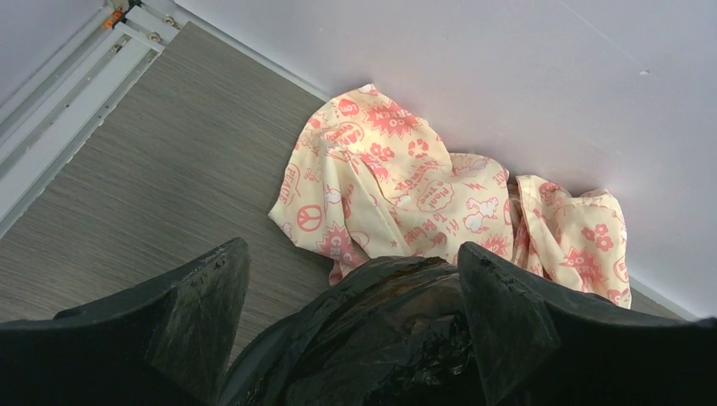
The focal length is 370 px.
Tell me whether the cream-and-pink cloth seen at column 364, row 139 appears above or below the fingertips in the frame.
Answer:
above
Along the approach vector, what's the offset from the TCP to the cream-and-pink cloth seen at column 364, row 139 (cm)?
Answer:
~26.5 cm
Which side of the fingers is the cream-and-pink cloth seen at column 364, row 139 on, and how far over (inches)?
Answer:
0.4 in right
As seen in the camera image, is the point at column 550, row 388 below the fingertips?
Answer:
yes
